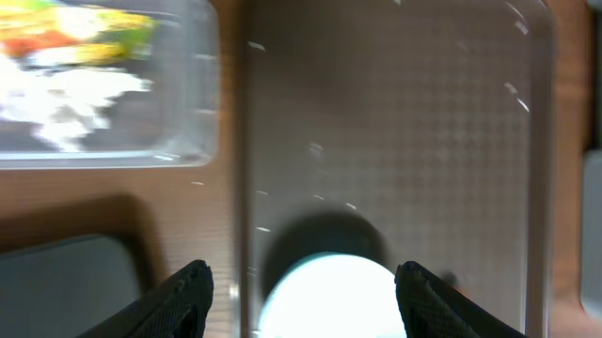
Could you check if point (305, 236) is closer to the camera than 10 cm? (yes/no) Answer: no
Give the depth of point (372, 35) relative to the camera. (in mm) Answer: 278 mm
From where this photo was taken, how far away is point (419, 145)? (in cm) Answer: 28.7 cm
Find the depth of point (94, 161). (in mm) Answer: 246 mm
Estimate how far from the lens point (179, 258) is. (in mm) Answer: 261 mm
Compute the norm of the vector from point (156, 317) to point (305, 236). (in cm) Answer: 21.4 cm
